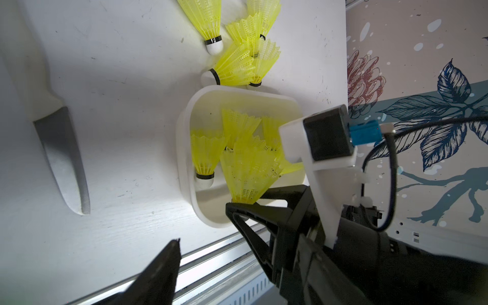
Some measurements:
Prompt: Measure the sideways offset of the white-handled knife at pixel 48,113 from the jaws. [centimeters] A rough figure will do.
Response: 18 centimeters to the left

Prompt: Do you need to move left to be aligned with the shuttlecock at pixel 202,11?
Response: yep

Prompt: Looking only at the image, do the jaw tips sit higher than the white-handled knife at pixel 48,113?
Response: nope

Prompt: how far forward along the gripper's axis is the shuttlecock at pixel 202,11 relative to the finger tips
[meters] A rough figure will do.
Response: approximately 0.21 meters

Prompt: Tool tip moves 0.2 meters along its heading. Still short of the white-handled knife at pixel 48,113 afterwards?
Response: nope

